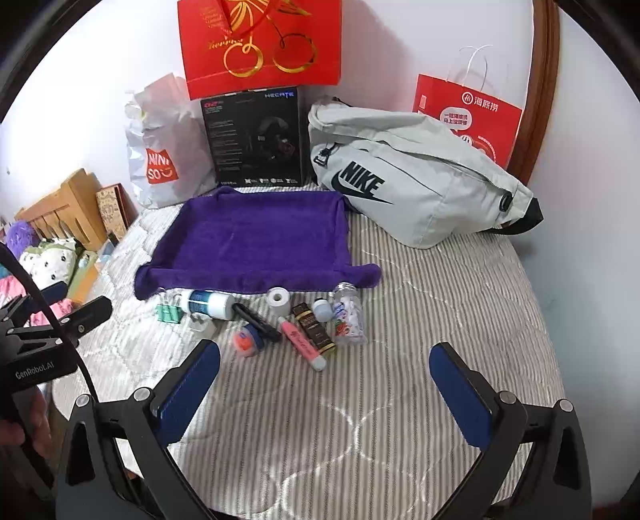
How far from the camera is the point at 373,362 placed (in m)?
0.28

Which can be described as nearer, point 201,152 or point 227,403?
point 227,403

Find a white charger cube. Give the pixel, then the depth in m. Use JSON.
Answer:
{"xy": [203, 326], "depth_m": 0.283}

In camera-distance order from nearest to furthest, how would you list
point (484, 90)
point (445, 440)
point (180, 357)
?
point (445, 440) < point (180, 357) < point (484, 90)

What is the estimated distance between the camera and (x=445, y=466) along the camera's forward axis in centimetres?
18.8

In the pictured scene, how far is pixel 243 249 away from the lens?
40.2 centimetres

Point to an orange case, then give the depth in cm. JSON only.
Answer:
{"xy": [246, 340], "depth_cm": 28.1}

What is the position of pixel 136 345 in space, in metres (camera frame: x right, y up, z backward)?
(-0.290, -0.112, -0.282)

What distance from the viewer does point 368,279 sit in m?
0.33

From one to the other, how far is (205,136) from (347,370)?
0.55m

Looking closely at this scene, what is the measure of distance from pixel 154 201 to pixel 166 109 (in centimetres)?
24.0

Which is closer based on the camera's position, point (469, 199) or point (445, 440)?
point (445, 440)

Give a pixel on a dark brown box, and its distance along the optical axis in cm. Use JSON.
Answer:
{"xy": [314, 329], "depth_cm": 30.4}

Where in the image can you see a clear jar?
(350, 314)

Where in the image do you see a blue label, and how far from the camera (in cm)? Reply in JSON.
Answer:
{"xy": [208, 303], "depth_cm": 29.9}

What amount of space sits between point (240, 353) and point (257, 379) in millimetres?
38

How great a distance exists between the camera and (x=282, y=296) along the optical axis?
12.33 inches

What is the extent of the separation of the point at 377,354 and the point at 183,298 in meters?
0.27

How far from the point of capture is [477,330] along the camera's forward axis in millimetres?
303

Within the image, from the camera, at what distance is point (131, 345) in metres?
0.28

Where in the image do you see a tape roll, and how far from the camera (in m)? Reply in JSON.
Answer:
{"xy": [279, 301], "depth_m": 0.308}

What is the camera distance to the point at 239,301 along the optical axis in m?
0.34

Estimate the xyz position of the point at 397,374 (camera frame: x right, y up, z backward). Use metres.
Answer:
(0.086, -0.123, -0.270)
